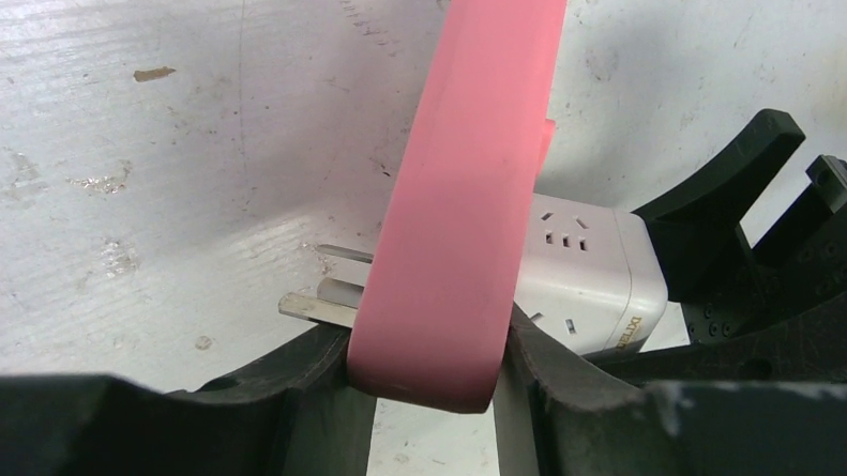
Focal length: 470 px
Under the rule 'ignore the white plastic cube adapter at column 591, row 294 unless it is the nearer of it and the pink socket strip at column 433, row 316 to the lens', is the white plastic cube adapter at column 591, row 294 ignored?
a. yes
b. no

a

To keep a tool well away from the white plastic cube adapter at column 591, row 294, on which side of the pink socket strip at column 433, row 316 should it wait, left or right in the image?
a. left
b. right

a

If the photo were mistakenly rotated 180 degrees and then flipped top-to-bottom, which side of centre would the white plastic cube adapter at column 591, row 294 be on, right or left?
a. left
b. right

a

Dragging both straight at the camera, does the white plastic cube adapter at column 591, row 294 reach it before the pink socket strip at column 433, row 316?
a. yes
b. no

b

